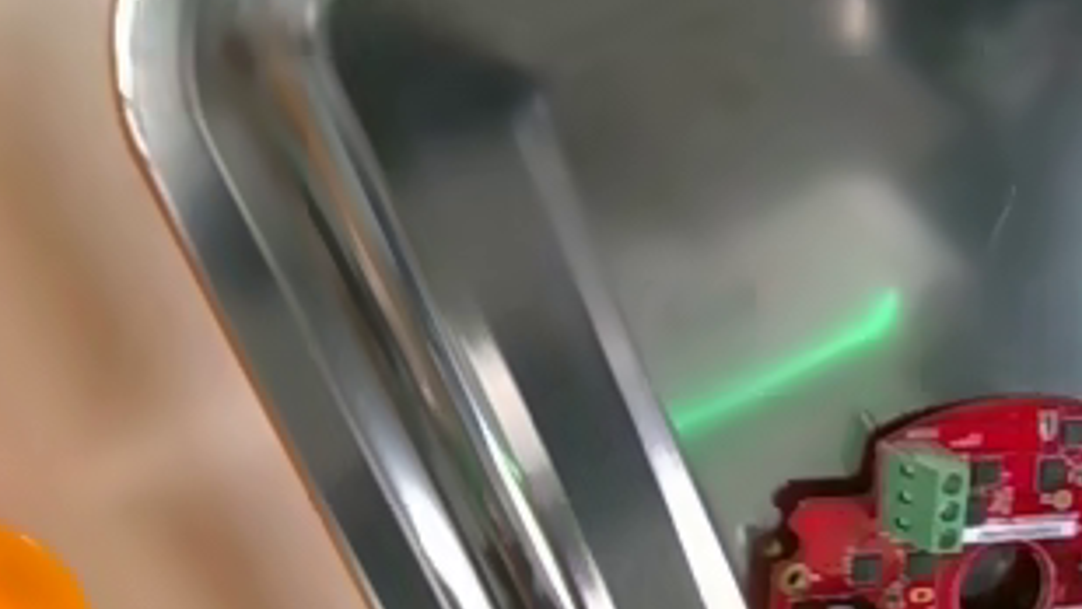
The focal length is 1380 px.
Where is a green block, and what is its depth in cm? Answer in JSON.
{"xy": [915, 495], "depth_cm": 24.1}
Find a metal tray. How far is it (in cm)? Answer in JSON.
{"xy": [572, 127], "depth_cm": 22.6}
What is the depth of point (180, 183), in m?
0.19
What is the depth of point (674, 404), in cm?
24.4
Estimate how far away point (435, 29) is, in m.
0.22
